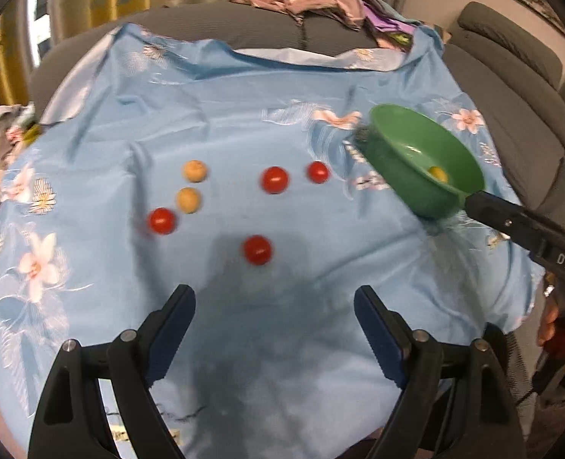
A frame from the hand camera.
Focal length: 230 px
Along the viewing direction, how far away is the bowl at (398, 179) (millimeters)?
252mm
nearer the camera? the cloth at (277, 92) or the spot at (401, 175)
the spot at (401, 175)
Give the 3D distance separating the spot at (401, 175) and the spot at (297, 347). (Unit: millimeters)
217mm
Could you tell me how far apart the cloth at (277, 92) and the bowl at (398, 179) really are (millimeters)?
318mm
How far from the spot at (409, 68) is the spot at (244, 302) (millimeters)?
822mm
